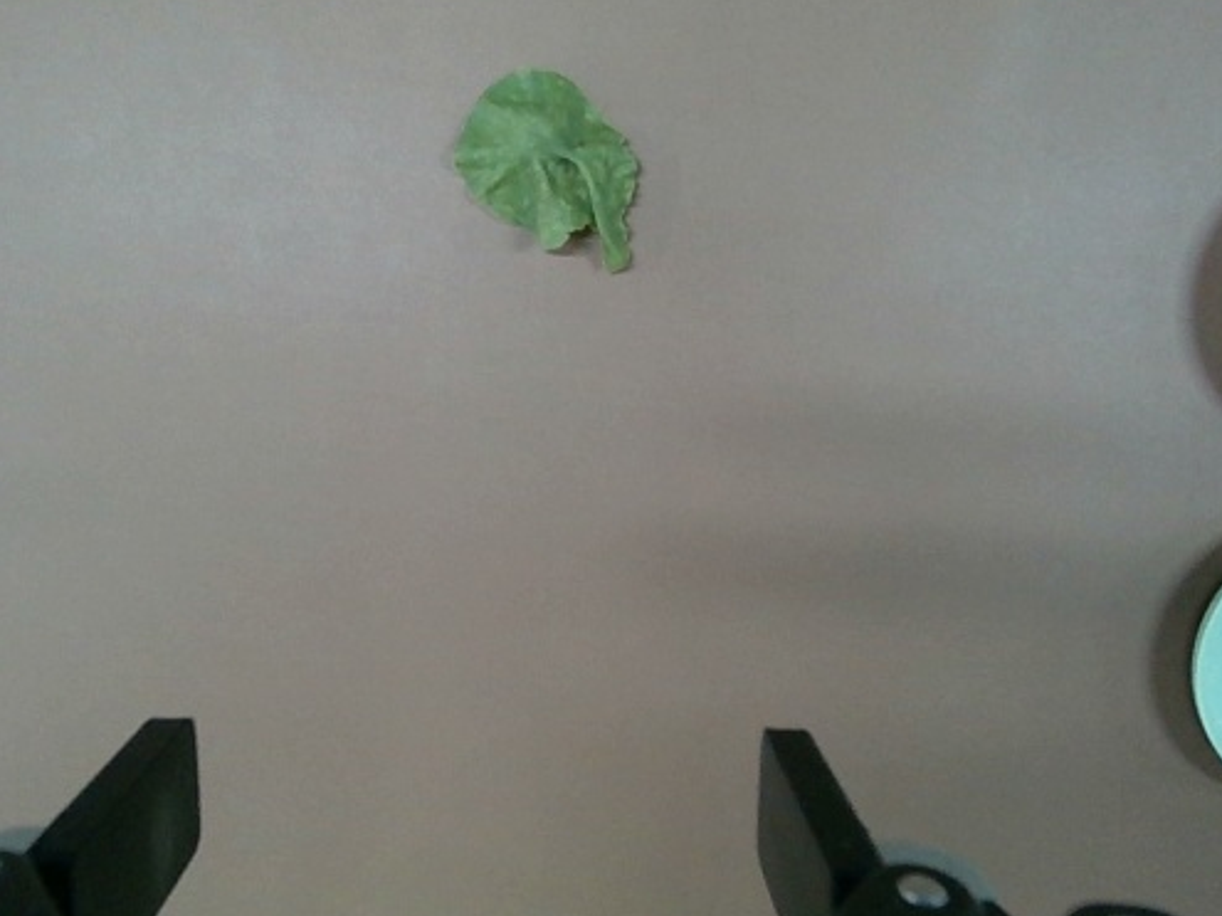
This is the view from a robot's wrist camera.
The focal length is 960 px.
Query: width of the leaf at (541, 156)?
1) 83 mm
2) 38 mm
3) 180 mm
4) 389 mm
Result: 1)
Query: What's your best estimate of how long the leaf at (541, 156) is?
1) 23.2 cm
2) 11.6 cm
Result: 2)
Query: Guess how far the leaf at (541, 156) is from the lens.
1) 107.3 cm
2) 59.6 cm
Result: 2)
